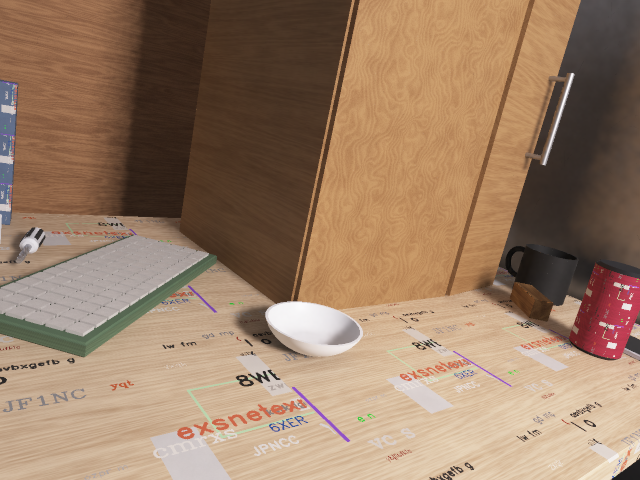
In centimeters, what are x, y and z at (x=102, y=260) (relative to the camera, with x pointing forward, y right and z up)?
(58.2, -25.7, -2.4)

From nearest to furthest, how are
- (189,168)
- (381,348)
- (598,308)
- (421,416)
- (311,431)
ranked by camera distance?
(311,431), (421,416), (381,348), (598,308), (189,168)

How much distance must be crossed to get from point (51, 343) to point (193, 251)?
0.28 m

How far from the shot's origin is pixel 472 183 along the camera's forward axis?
0.72 meters

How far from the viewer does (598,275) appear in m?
0.65

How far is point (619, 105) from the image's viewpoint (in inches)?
34.87

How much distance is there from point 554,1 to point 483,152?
0.780 feet

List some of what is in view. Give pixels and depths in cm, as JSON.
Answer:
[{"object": "block", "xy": [531, 301], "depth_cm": 75.9}, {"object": "can", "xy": [607, 310], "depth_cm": 63.8}]

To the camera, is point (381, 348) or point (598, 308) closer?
point (381, 348)

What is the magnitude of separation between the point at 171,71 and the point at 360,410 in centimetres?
85.2

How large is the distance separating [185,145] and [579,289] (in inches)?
33.90

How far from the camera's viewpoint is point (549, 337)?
0.69 metres

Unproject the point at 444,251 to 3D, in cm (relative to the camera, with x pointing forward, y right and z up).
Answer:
(73.6, 18.6, -1.7)

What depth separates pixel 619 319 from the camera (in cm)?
63.5

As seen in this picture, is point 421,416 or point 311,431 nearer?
point 311,431

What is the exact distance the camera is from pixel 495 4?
2.066 ft

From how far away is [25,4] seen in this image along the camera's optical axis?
844 millimetres

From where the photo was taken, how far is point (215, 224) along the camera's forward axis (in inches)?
28.53
